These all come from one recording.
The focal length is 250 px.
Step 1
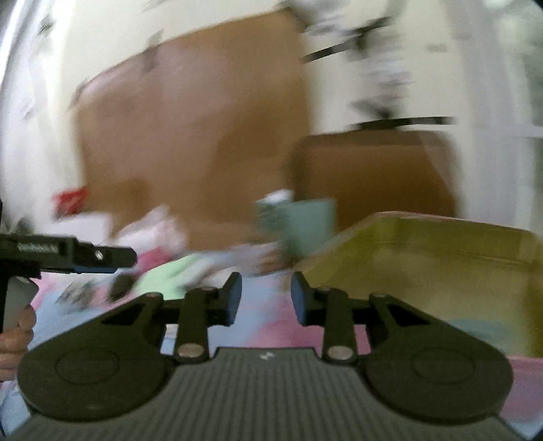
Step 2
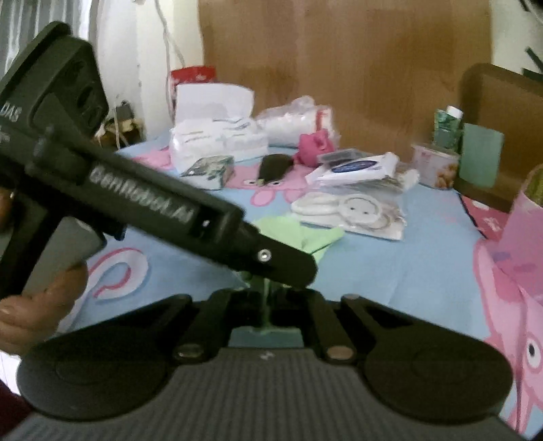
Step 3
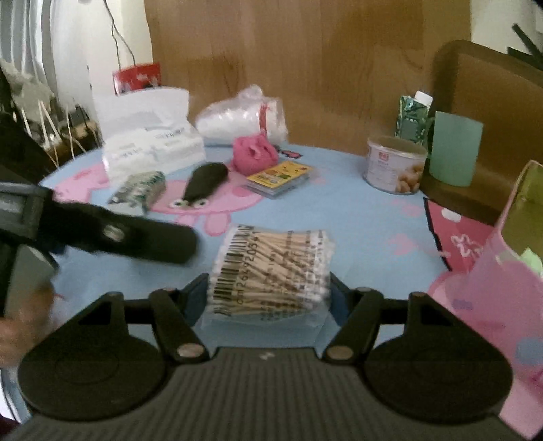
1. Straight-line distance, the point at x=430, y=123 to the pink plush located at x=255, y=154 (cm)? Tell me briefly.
About 26.2cm, straight-line.
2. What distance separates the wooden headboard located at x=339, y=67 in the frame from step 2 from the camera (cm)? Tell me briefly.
About 44.8cm.
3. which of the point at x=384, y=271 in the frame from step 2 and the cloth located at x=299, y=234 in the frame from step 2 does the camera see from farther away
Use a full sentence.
The farther one is the cloth located at x=299, y=234 in the frame from step 2.
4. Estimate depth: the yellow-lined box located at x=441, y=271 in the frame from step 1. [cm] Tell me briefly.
29.6cm or so.
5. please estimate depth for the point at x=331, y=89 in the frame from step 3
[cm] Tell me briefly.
That's 39.7cm.
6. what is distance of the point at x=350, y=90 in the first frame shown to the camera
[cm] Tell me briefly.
About 43.5cm from the camera.
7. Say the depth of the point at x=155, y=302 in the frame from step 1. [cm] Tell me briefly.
About 8.1cm from the camera.
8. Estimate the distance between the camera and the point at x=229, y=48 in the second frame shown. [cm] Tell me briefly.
Roughly 58.2cm from the viewpoint.
